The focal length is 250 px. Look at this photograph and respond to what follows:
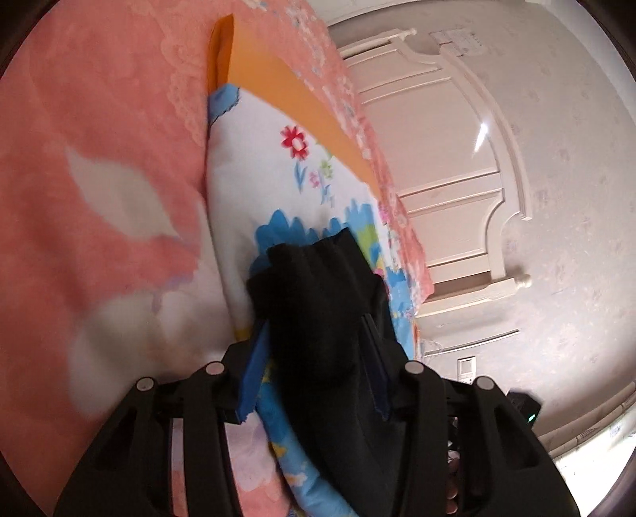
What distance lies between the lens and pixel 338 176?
11.59 inches

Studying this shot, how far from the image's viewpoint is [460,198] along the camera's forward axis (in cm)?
88.6

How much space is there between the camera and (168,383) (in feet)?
0.217

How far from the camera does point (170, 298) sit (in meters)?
0.081

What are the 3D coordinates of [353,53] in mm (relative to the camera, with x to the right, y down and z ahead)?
(207, -1205, 1033)

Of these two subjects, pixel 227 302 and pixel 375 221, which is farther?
pixel 375 221

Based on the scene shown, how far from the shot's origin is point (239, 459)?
0.280ft

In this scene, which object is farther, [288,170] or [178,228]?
[288,170]

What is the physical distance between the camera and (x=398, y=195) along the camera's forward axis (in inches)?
39.34

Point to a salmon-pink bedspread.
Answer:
[99,139]

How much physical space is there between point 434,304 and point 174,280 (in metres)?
1.022

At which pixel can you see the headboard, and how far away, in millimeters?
[456,167], 880 millimeters

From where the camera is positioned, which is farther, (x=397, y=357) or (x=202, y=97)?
(x=202, y=97)

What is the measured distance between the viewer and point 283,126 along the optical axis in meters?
0.185

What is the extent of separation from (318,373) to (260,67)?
251 mm

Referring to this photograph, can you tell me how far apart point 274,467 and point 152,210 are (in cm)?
14.9

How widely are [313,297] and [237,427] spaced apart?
0.254ft

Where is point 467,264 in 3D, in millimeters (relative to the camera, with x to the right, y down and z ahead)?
(625, 12, 884)

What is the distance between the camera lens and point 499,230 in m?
0.816
